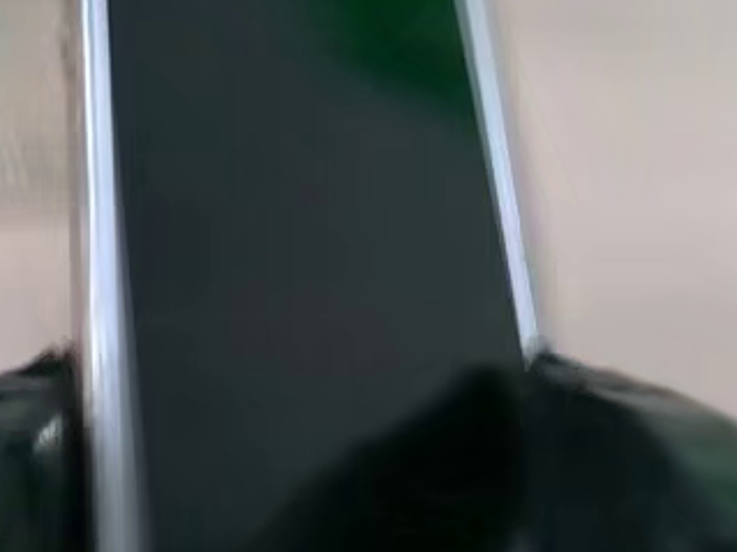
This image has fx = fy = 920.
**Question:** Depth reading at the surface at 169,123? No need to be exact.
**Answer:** It's about 10 centimeters away.

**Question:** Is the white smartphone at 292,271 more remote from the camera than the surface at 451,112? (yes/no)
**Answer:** No

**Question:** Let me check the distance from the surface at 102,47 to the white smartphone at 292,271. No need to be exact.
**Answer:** I'd say 3 centimeters.

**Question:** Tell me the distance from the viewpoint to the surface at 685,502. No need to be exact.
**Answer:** The camera is 7 centimeters from the surface at 685,502.

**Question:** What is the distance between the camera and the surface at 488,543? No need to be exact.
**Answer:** It's 10 centimeters away.

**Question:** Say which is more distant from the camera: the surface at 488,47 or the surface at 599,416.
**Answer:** The more distant is the surface at 488,47.

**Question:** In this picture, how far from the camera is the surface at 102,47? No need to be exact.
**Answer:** About 10 centimeters from the camera.

